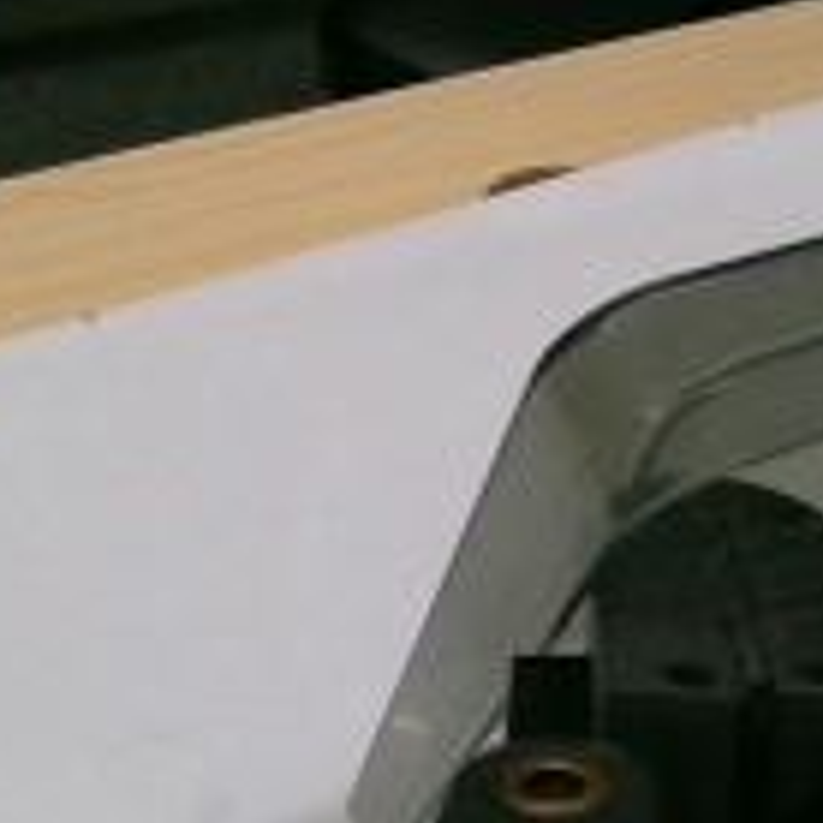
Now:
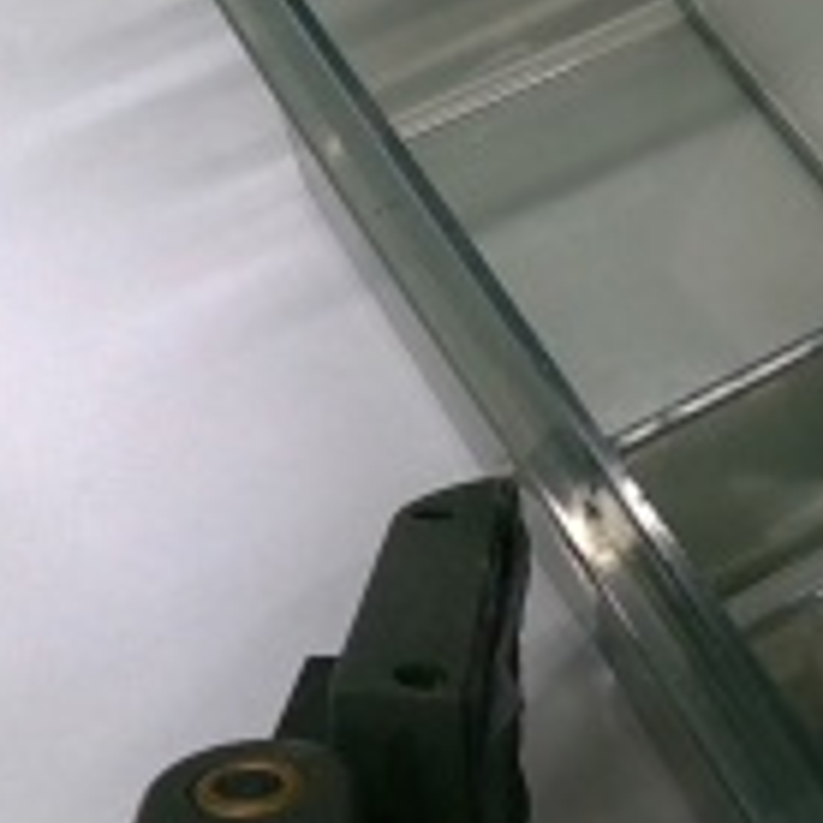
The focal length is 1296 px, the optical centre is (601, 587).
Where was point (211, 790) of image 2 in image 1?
on the gripper
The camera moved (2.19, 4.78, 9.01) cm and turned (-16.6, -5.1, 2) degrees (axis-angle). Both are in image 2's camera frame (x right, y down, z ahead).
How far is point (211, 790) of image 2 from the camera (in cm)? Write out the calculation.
In image 1: it moves with the camera, so can't triangulate
Estimated depth ~ 6.6 cm
